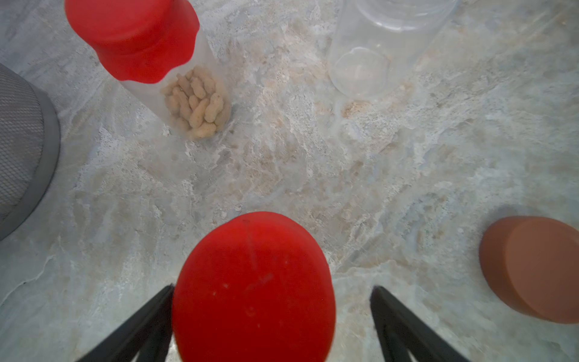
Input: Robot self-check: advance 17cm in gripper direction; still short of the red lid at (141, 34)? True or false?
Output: False
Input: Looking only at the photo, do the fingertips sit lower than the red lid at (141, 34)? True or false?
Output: True
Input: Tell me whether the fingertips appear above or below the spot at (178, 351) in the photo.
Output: Above
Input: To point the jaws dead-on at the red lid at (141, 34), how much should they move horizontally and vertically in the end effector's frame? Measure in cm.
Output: left by 7.8, then up by 10.6
